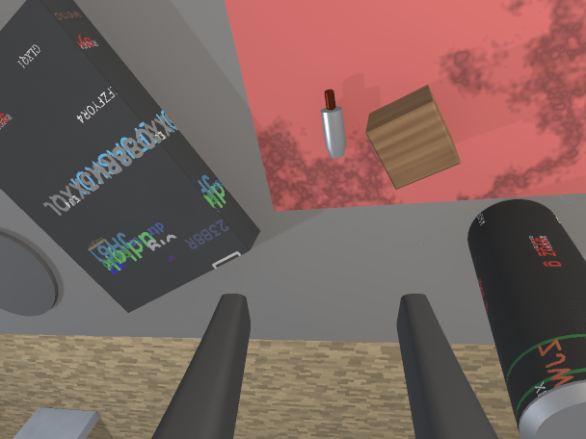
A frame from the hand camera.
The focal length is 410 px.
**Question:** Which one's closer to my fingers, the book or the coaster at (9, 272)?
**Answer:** book

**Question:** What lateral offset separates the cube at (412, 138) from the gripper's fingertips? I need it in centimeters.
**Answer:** 4.5 right

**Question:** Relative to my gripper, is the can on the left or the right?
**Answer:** right

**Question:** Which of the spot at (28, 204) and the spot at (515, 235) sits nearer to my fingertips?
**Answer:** spot at (515, 235)

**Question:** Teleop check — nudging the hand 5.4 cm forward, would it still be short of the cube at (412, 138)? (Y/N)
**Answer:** Y

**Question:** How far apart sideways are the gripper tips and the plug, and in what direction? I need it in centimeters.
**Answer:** 0.7 right

